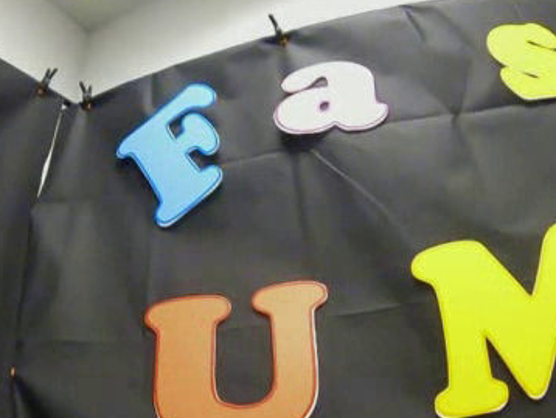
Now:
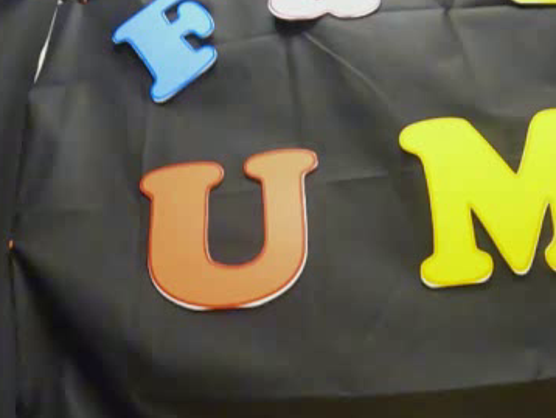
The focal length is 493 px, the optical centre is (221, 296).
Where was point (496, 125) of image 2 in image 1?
[508, 243]
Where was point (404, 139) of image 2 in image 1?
[416, 267]
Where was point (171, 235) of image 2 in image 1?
[177, 372]
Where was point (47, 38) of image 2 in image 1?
[50, 148]
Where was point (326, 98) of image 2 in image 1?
[335, 222]
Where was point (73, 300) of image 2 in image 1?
out of view
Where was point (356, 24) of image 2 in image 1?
[364, 137]
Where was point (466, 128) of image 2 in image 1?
[479, 250]
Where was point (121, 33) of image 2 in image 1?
[125, 147]
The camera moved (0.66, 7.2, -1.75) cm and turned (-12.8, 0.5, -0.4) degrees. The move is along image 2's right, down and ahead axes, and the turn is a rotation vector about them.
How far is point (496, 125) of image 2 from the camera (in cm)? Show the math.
In image 1: (508, 243)
Lens distortion: too large to triangulate
Estimated depth ≈ 67.0 cm
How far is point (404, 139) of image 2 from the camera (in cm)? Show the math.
In image 1: (416, 267)
Lens distortion: too large to triangulate
Estimated depth ≈ 73.8 cm
